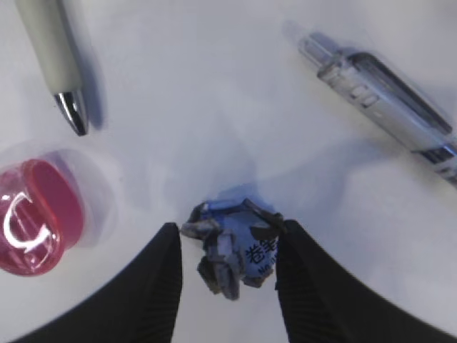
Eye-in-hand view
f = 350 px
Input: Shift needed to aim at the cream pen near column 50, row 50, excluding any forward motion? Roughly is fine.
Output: Shift 6 cm to the left and 6 cm up.
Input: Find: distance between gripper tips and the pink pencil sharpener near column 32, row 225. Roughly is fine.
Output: 7 cm away.
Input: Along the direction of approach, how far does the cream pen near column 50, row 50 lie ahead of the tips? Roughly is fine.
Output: Close to 2 cm.
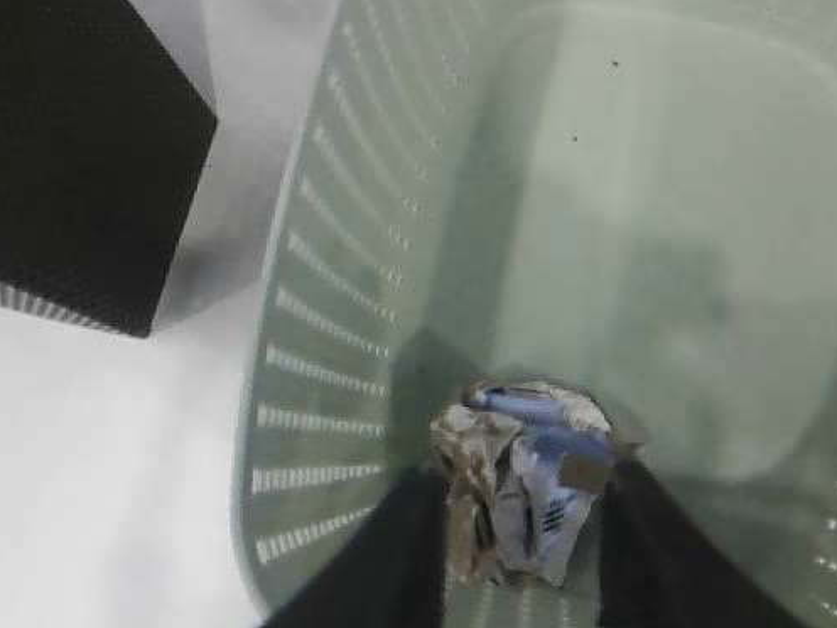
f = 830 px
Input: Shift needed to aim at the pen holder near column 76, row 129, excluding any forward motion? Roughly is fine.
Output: Shift 9 cm to the left and 4 cm up.
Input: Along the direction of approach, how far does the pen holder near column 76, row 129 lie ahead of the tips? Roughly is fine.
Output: Close to 8 cm.
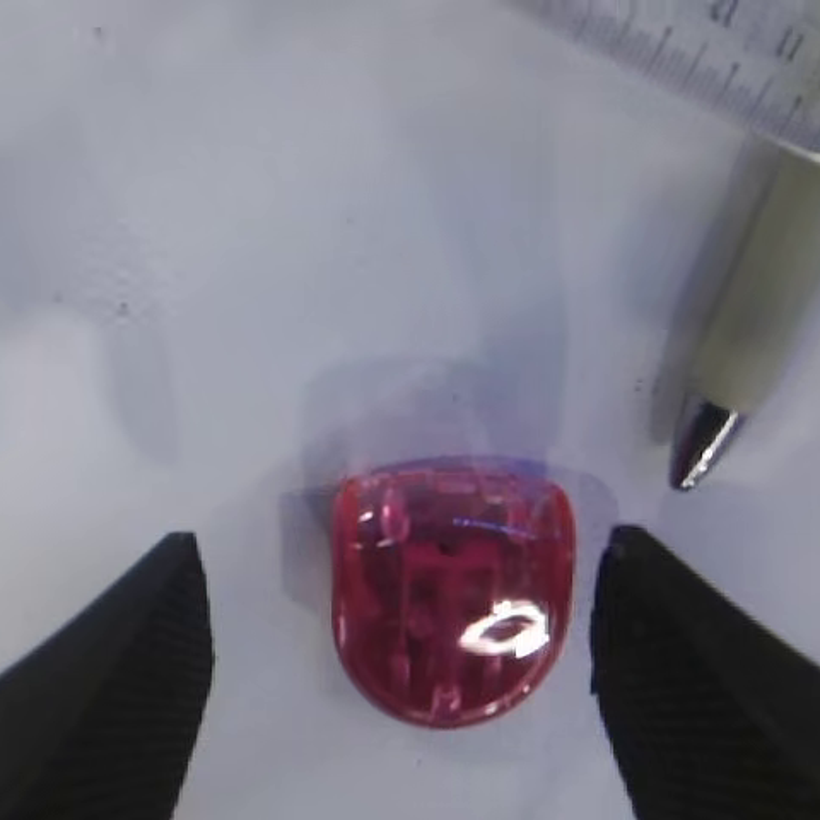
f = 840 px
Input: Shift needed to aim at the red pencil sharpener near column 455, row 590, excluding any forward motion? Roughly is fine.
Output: Shift 1 cm to the right and 1 cm down.
